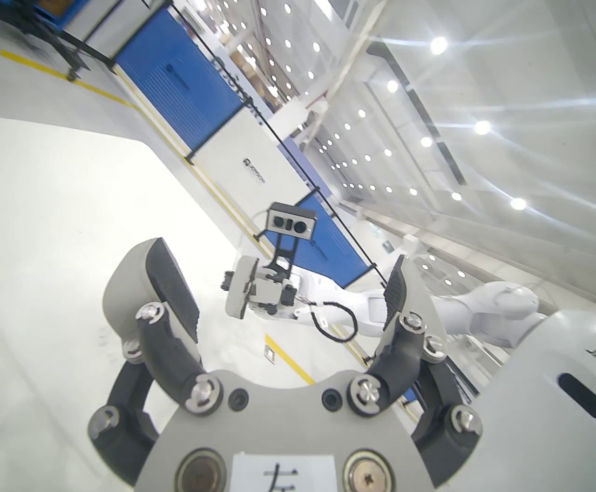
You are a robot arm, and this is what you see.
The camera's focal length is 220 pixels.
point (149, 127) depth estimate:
2.56 m.
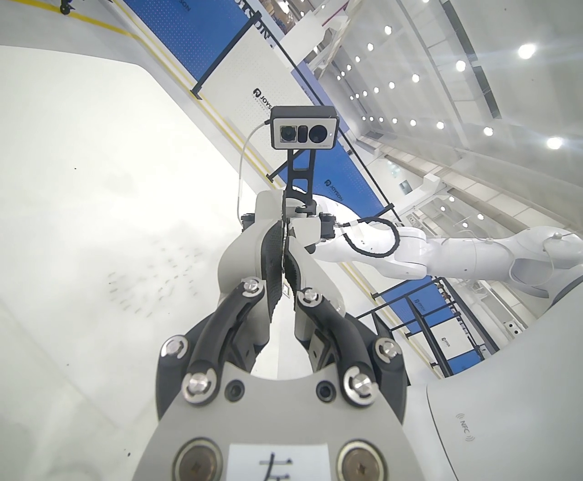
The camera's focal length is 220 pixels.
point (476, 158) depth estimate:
3.92 m.
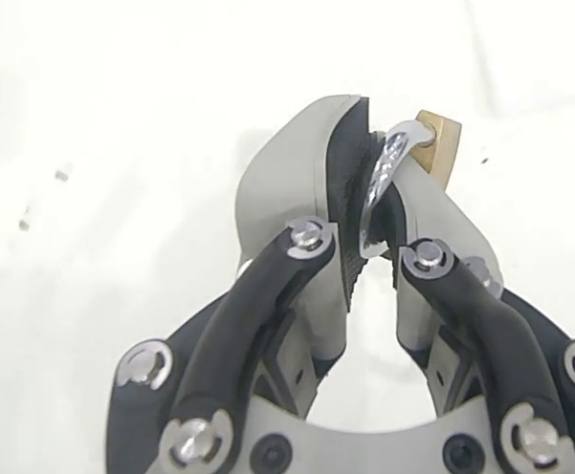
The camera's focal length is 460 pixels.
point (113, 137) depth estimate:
0.19 m.
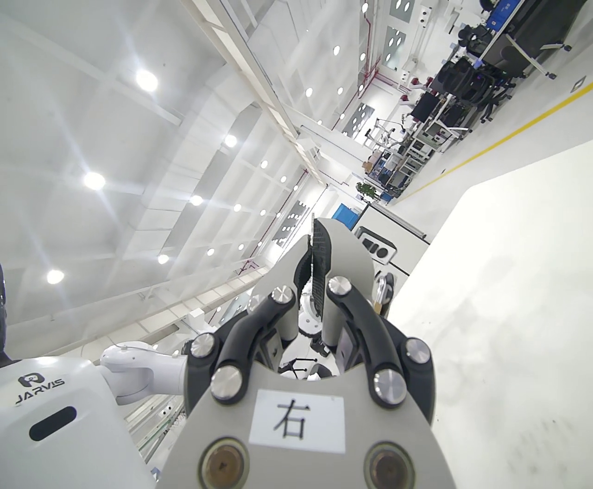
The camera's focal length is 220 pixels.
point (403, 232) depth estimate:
2.14 m.
